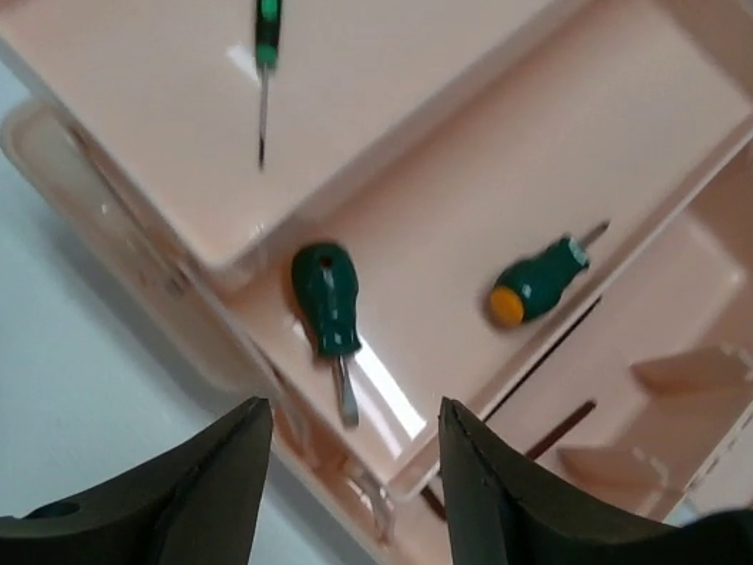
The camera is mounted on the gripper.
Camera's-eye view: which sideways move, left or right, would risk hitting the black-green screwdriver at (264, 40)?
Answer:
left
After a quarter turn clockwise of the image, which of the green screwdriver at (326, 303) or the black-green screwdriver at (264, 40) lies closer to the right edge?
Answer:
the black-green screwdriver
